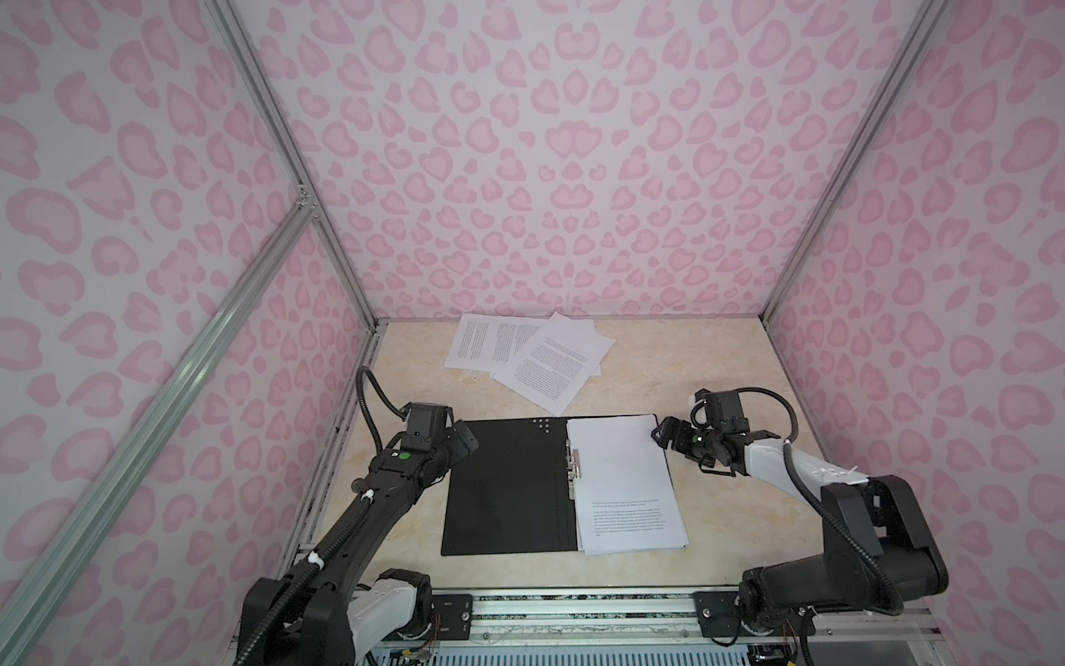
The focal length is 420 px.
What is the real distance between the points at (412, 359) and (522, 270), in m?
0.39
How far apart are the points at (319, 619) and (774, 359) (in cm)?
115.8
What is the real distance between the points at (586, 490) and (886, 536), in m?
0.53
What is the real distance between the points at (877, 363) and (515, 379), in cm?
81.2
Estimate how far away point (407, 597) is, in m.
0.62
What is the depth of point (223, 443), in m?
0.72
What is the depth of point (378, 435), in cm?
65.4
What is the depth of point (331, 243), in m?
1.03
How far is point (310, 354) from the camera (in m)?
1.00
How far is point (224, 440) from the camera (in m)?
0.73
